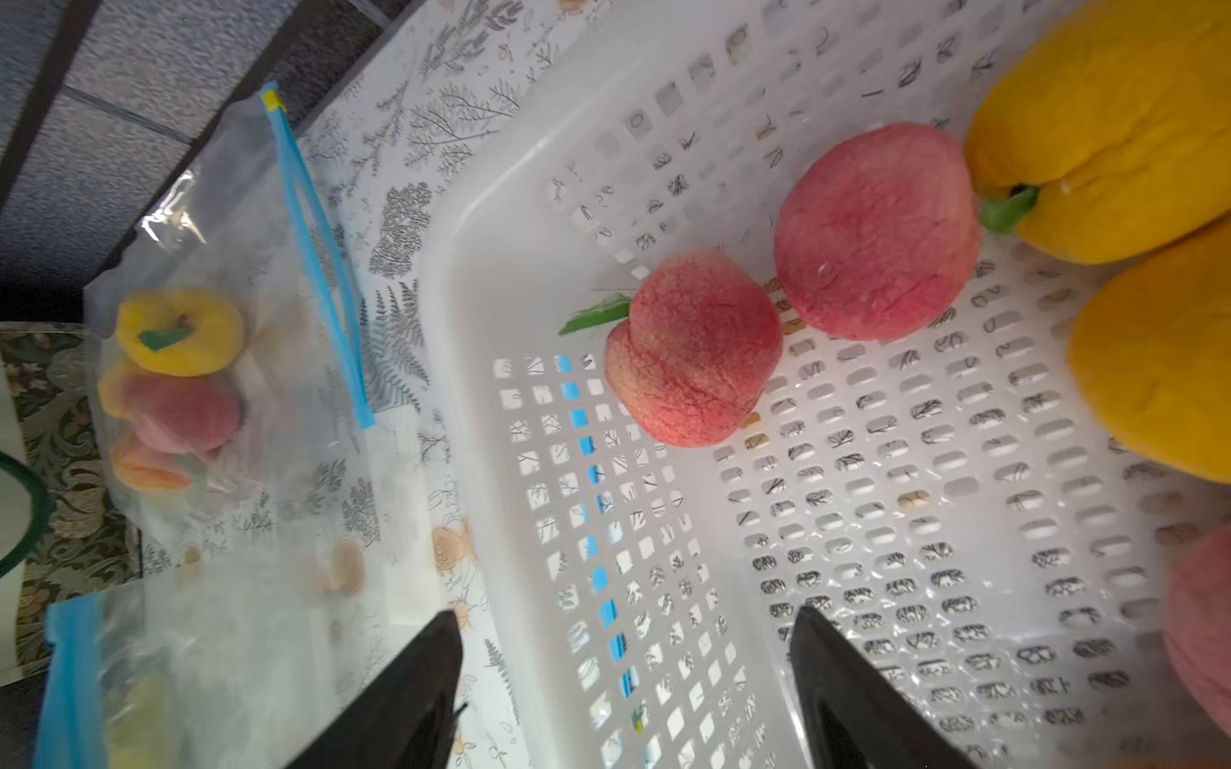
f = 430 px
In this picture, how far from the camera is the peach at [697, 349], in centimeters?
14.2

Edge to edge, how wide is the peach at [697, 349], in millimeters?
56

